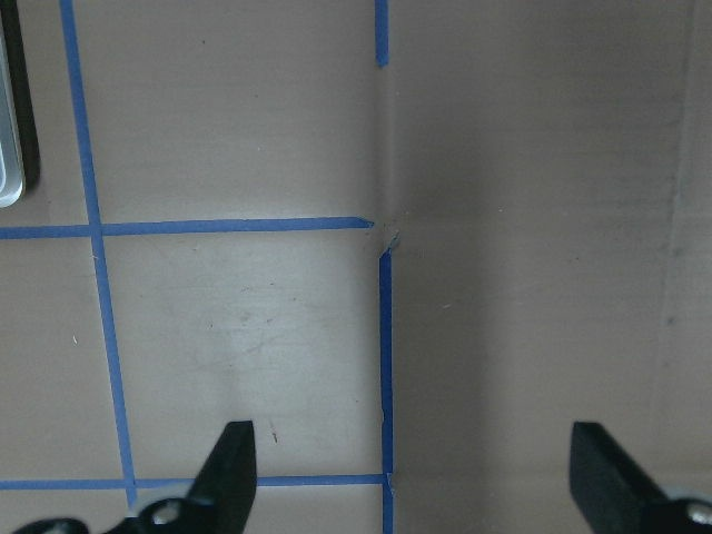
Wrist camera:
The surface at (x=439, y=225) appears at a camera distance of 16.7 inches.
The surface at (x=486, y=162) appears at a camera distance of 16.3 inches.
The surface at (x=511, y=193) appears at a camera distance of 16.5 inches.
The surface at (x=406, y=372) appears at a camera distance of 17.7 inches.
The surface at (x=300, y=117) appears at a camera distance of 16.0 inches.
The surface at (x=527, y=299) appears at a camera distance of 17.2 inches.
